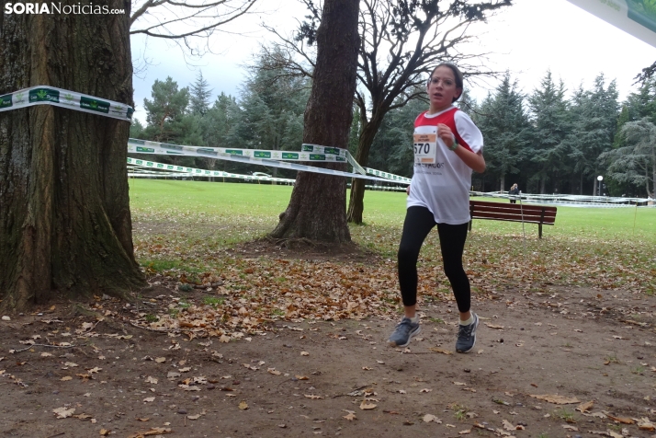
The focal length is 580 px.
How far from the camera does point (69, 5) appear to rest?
493 centimetres

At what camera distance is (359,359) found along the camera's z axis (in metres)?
4.39

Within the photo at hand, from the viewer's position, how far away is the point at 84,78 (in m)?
5.10

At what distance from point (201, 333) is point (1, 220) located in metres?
1.93

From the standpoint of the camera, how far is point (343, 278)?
25.1ft

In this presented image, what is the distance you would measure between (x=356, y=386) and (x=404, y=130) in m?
66.3

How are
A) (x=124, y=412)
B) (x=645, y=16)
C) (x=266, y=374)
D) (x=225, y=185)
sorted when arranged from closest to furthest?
(x=124, y=412) < (x=266, y=374) < (x=645, y=16) < (x=225, y=185)

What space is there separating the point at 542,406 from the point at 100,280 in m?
3.77

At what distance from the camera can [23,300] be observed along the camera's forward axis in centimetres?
464

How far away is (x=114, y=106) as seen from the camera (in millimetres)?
5305

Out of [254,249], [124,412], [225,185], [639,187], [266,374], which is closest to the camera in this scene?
[124,412]

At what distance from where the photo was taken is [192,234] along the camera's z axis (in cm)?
1246

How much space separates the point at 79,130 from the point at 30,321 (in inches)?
66.4

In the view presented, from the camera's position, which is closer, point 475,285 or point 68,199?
point 68,199

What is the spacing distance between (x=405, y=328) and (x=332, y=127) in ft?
19.0

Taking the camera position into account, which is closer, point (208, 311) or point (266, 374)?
point (266, 374)

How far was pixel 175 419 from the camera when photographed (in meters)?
3.20

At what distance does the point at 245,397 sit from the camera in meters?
3.57

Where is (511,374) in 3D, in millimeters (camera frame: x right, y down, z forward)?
(1320, 1115, 4152)

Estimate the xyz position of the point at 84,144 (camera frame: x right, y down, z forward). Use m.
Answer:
(-2.15, -0.66, 5.10)

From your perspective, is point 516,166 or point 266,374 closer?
point 266,374

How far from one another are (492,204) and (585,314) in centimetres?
965

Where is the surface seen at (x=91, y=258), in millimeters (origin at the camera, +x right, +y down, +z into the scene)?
(-2112, 349, 5148)
